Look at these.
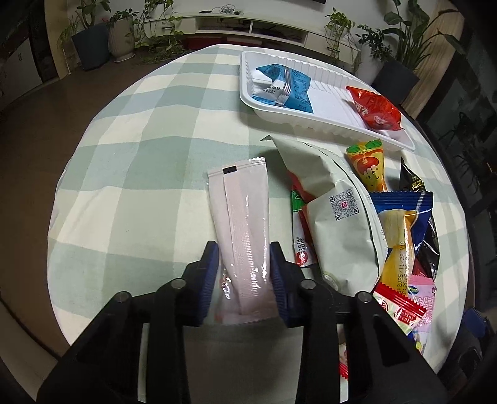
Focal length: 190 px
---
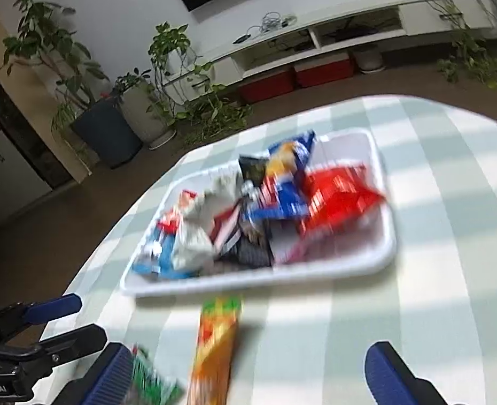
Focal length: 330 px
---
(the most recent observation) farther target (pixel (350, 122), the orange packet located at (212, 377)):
Pixel (350, 122)
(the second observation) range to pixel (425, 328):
18.1cm
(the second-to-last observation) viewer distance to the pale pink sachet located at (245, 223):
13.7cm
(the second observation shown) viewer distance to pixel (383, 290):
21.9cm
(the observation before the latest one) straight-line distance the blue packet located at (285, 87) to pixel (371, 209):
16.8cm
